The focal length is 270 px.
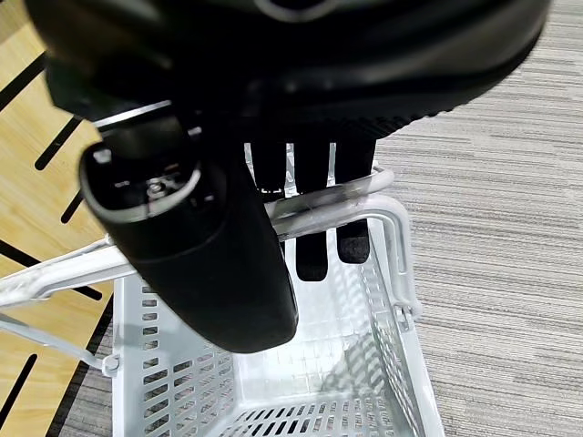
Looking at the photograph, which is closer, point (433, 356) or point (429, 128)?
point (433, 356)

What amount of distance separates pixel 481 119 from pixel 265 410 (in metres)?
1.099

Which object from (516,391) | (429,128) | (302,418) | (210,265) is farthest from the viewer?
(429,128)

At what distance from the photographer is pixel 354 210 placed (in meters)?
0.095

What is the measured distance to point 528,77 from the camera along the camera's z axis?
3.451 ft

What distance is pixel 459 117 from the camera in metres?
0.968

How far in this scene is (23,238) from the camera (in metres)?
0.410

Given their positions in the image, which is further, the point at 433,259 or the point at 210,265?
the point at 433,259

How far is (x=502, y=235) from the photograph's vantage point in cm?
71.1

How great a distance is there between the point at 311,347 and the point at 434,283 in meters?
0.402

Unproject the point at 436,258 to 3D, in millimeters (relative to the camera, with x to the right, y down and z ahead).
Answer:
(369, 78, 695)

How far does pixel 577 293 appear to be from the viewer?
0.610 meters

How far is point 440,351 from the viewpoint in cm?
57.7

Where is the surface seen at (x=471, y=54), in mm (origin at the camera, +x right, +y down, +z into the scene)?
(31, -30, 48)

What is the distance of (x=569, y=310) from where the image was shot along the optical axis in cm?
59.3

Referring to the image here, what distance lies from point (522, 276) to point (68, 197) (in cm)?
96.4

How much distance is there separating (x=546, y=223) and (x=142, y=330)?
3.066 feet

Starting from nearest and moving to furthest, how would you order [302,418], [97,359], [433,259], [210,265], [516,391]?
1. [210,265]
2. [97,359]
3. [302,418]
4. [516,391]
5. [433,259]

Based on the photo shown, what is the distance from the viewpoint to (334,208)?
0.311 feet

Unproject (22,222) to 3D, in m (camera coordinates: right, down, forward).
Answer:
(-0.402, -0.007, 0.407)

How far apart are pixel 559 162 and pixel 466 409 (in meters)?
0.779

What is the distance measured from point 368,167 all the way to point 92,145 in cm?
8.8

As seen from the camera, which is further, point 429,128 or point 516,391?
point 429,128
